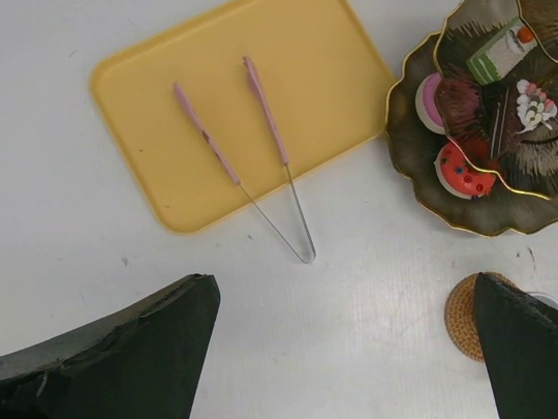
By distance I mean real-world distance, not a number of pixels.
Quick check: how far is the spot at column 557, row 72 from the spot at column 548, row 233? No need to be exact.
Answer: Approx. 21 centimetres
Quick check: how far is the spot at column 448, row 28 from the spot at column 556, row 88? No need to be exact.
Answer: Approx. 11 centimetres
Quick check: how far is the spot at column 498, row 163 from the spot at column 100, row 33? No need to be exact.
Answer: Approx. 46 centimetres
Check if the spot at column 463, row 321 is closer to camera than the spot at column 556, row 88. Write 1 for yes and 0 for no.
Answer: 0
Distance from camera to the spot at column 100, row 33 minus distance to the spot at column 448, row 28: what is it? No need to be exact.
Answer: Approx. 15 centimetres
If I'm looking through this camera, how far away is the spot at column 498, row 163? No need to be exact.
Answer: Approx. 36 centimetres
